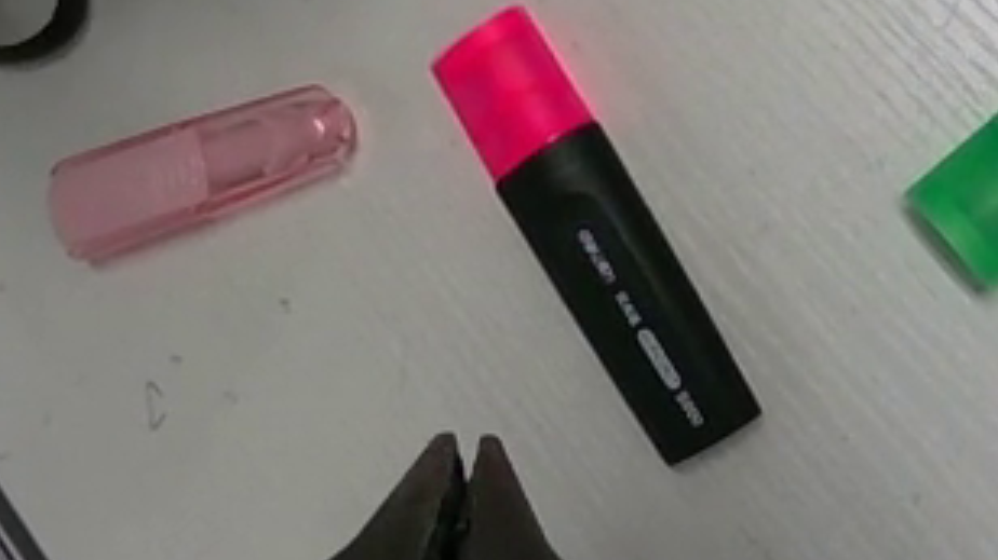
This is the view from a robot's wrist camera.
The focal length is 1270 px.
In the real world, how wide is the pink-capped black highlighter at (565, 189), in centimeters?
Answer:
~2.6 centimeters.
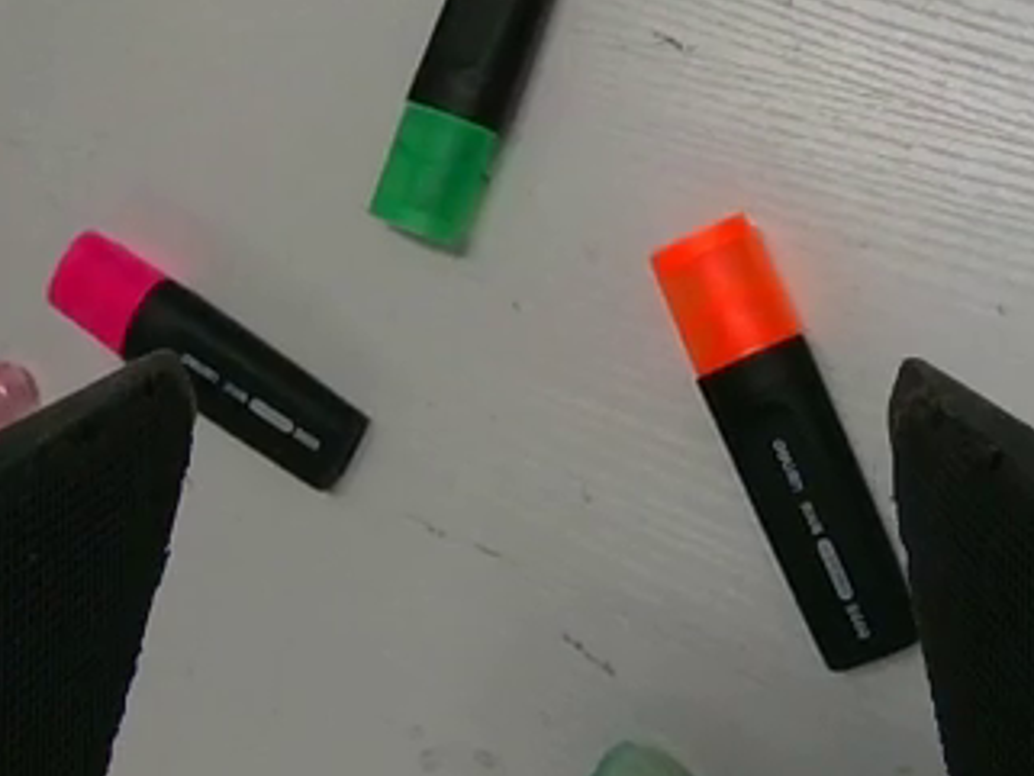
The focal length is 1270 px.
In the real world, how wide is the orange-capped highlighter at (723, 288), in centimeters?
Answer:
~2.6 centimeters.
